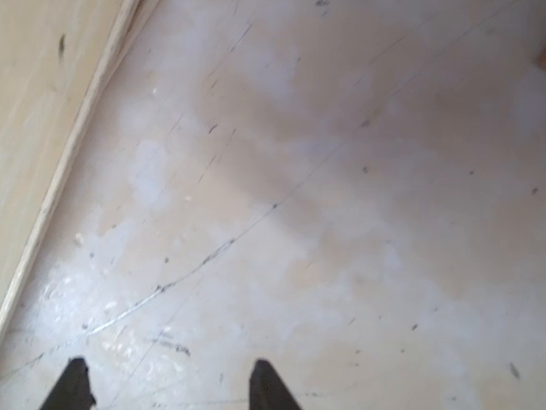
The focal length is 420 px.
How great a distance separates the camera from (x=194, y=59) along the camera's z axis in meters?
0.150

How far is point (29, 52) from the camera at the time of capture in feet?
0.394

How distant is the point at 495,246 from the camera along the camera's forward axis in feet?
0.611

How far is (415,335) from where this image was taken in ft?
0.624

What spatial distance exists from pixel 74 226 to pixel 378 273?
11.8 cm

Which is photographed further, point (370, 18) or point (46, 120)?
point (370, 18)

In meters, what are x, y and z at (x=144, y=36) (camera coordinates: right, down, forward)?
(-0.047, -0.058, 0.145)

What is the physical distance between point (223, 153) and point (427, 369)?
0.112 m

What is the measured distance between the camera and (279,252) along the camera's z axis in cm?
17.3

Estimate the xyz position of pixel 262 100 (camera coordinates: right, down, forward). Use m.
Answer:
(-0.005, -0.036, 0.158)

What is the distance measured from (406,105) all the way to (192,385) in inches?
5.14

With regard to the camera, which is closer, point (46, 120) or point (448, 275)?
point (46, 120)

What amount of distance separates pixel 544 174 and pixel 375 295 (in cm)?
7.1

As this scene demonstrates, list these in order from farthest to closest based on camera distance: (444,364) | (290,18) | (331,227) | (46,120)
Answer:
1. (444,364)
2. (331,227)
3. (290,18)
4. (46,120)

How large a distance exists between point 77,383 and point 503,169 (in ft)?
0.524

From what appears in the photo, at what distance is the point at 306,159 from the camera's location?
0.166m

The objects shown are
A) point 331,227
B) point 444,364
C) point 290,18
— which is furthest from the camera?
point 444,364

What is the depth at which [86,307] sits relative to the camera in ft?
0.545

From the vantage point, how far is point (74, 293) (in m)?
0.164

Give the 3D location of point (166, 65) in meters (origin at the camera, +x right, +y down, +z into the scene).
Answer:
(-0.039, -0.048, 0.149)

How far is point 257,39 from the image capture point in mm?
152

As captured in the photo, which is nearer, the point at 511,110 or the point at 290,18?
the point at 290,18

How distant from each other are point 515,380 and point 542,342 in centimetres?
1.7
